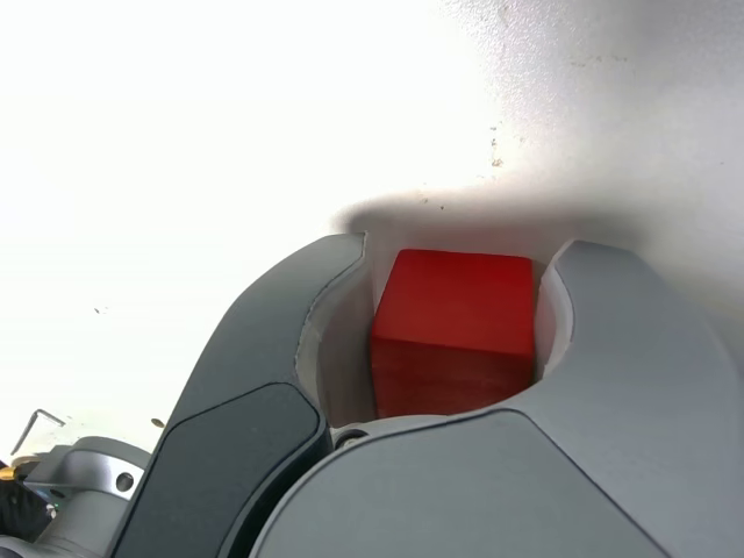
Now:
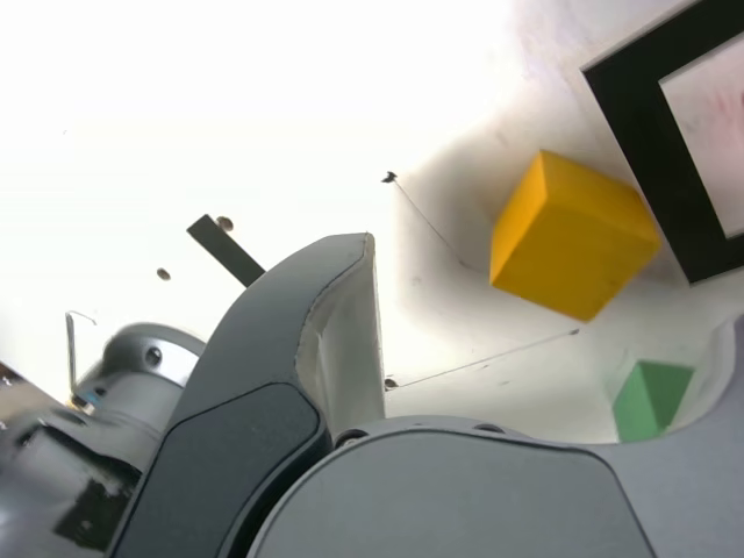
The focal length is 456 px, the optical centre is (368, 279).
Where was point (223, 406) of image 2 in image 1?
on the gripper
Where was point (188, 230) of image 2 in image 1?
hidden
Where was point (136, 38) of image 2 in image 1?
[207, 292]
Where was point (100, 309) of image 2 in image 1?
[75, 418]
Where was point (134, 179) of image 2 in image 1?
[158, 363]
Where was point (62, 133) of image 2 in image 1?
[93, 311]
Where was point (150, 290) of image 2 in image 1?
[138, 426]
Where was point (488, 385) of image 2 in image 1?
out of view
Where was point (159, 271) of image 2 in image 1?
[155, 420]
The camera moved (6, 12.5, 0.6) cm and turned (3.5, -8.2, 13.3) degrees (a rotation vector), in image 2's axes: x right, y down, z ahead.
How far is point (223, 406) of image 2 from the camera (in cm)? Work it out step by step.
Same point in image 1: it moves with the camera, so can't triangulate
Estimated depth ~ 7.3 cm
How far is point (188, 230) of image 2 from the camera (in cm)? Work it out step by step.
Same point in image 1: hidden, so can't triangulate
Estimated depth ~ 24.0 cm
